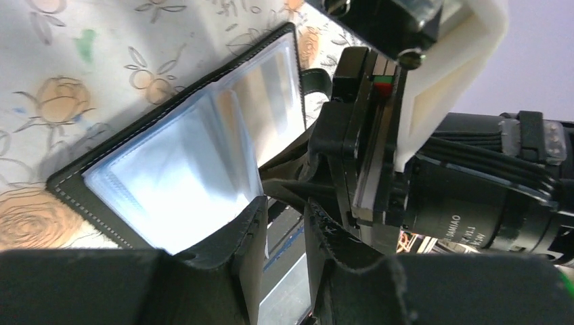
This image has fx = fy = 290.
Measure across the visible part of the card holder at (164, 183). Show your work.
Physical size ~ 18.6 cm
Opposite edges: (96, 227), (328, 76)
Apparent size = sqrt((328 - 96)**2 + (227 - 76)**2) = 277 px
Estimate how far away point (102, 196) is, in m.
0.141
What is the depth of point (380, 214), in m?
0.090
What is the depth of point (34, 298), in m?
0.031
